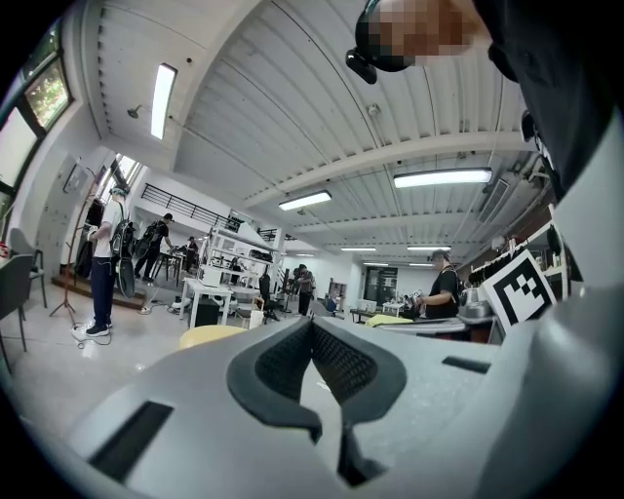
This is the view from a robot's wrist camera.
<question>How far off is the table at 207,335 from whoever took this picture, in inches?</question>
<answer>It's 29.2 in away.</answer>
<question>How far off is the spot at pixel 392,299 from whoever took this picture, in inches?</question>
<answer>It's 222.9 in away.</answer>
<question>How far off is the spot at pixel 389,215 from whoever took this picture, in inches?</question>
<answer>It's 124.1 in away.</answer>
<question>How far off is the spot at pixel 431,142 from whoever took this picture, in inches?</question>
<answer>It's 45.8 in away.</answer>
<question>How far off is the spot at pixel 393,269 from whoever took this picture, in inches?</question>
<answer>It's 236.9 in away.</answer>
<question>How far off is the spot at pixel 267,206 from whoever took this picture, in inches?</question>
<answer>It's 151.1 in away.</answer>
